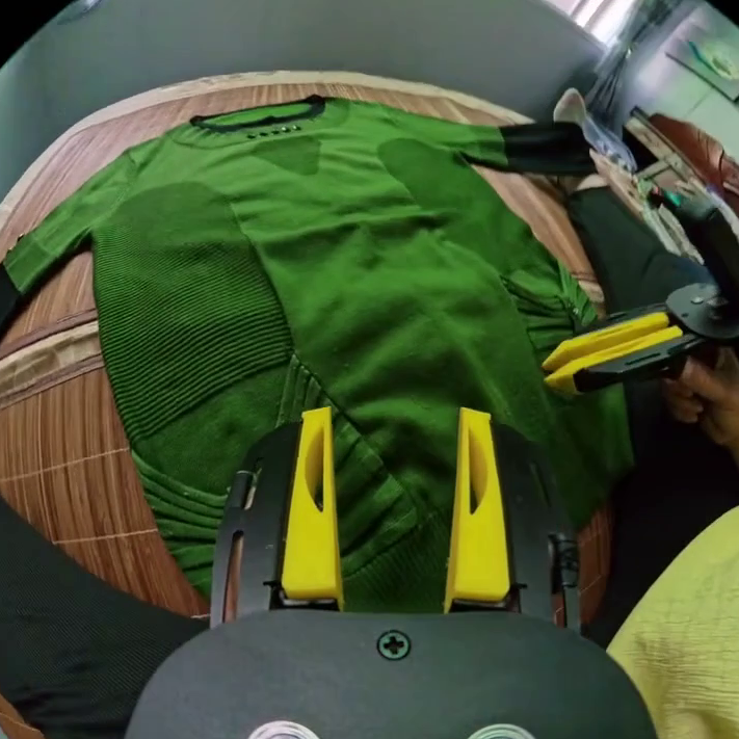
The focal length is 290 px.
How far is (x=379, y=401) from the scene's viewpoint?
0.686 feet

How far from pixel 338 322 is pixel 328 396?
0.06m

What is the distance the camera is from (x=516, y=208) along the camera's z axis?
38.8cm

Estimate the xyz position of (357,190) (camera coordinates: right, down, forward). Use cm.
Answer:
(-1.8, -21.1, 31.7)

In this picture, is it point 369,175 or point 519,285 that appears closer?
point 519,285

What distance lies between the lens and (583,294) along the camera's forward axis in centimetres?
31.8

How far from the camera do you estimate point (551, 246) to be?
368 mm

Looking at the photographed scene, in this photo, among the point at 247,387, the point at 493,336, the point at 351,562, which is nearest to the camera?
the point at 351,562

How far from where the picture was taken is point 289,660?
36 millimetres

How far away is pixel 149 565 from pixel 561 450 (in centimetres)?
36.0

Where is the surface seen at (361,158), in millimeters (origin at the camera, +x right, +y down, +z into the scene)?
(-17, -294, 356)

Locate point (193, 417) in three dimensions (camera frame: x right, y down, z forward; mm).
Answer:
(-125, 30, 187)

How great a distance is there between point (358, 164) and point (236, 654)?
45.2 cm

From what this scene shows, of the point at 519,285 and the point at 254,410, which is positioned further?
the point at 519,285

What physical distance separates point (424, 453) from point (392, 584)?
0.10m

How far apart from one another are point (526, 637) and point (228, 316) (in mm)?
249

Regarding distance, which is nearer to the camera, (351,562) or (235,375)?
(351,562)

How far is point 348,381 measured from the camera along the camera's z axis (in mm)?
211

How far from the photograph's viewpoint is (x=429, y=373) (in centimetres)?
22.3

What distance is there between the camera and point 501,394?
0.23m

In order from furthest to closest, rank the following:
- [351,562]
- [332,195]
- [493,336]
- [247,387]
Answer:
[332,195] > [493,336] > [247,387] > [351,562]

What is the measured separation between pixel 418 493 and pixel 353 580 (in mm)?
77

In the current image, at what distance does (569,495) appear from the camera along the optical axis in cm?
21.6
